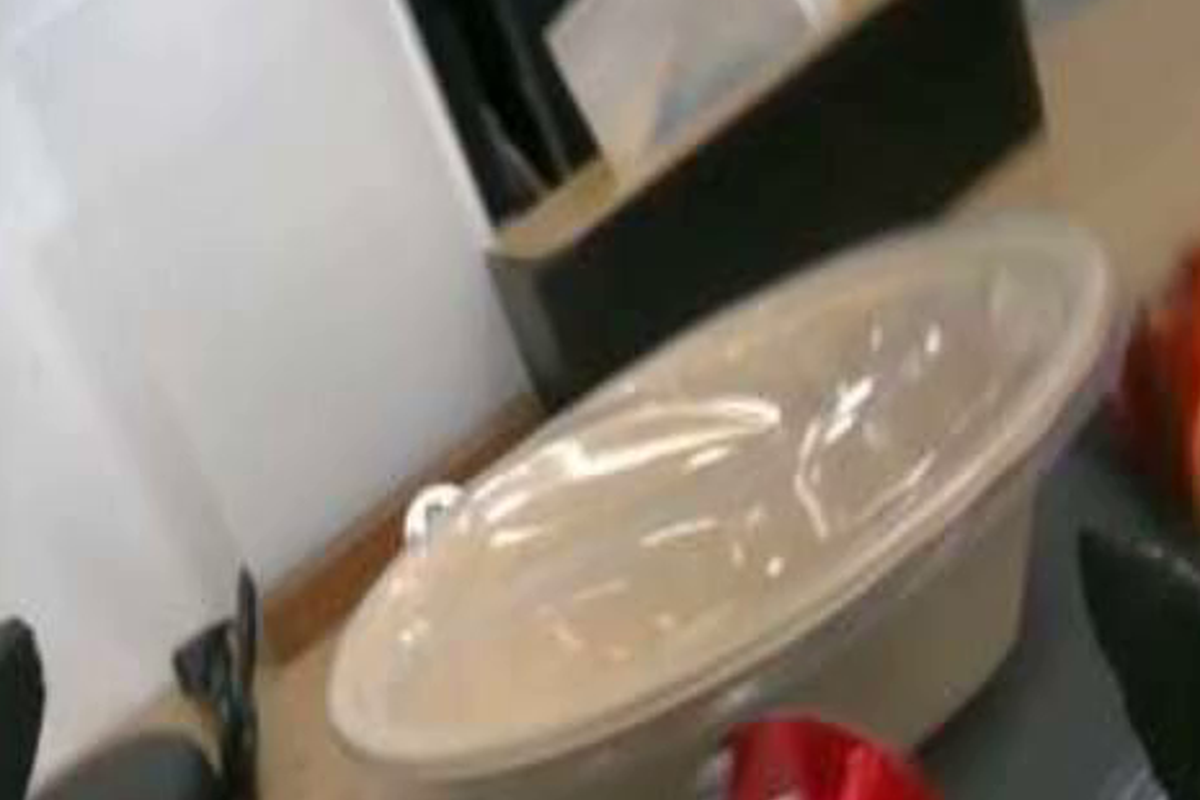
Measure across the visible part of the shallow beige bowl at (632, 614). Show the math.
Real span ≈ 18.8 cm
Endpoints: (347, 750), (1096, 396)
Span in pixels = √((1096 - 347)² + (750 - 396)²) = 828 px
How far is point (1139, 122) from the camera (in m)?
0.514
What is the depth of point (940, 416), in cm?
32.7
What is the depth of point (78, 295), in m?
0.560
